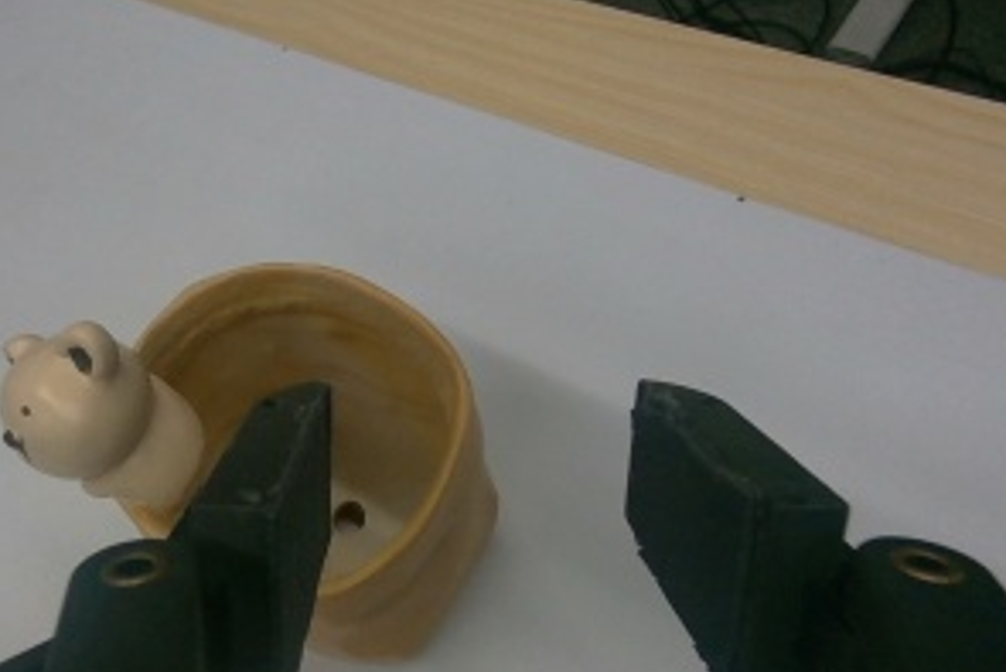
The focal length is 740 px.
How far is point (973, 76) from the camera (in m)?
1.041
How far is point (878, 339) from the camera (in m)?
0.207
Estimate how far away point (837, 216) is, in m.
0.249
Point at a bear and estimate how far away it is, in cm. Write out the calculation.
Pixel: (100, 424)
Opposite edges: (50, 472), (141, 366)
Size in the image = √((141 − 50)² + (472 − 366)²) = 140 px
Physical size ≈ 2.3 cm
Distance from the camera = focal length × physical size ÷ size in the image = 740 × 2.3 ÷ 140 = 12.2 cm
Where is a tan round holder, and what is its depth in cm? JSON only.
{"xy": [274, 325], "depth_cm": 16.2}
